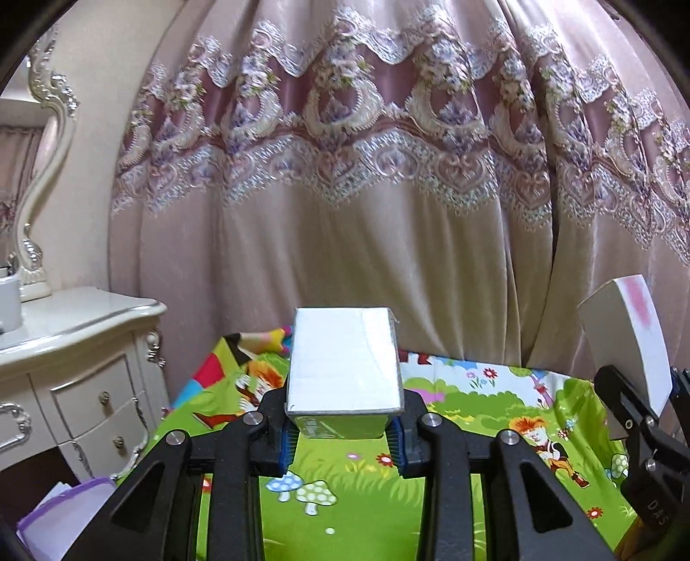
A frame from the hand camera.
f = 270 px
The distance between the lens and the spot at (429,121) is 50.6 centimetres.
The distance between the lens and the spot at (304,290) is 74.8 centimetres.
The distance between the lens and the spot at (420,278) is 63.4 centimetres.
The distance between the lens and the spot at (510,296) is 58.4 centimetres.
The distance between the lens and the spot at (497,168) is 55.2 centimetres.
